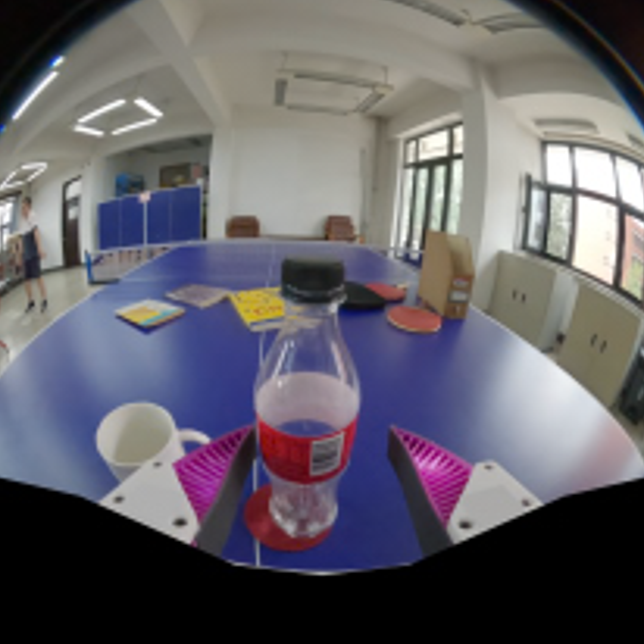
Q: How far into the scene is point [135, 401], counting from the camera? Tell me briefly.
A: Point [135, 401] lies at roughly 14 in from the camera.
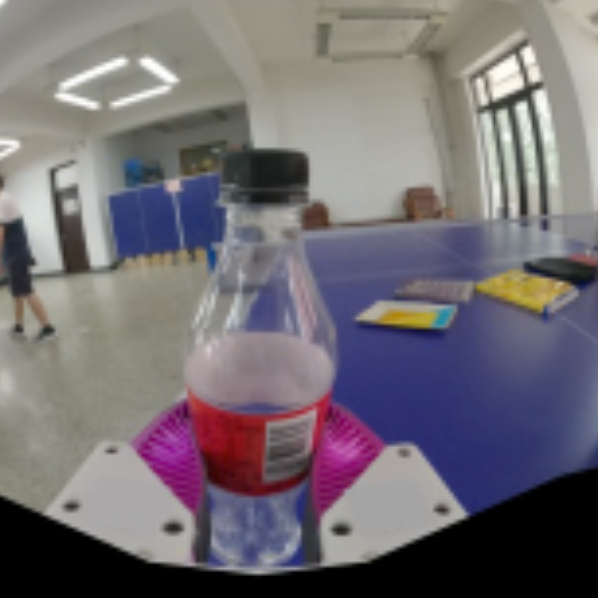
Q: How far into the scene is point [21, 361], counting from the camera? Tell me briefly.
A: Point [21, 361] lies at roughly 89 in from the camera.
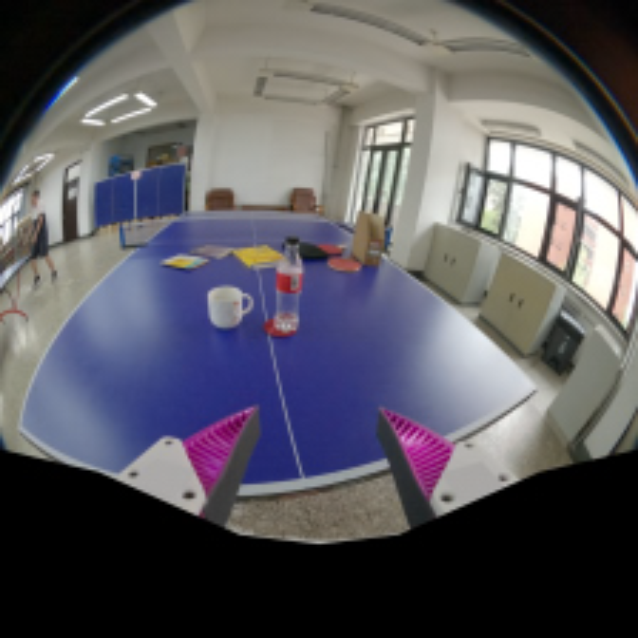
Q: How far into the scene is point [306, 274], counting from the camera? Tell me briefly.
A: Point [306, 274] lies at roughly 40 in from the camera.
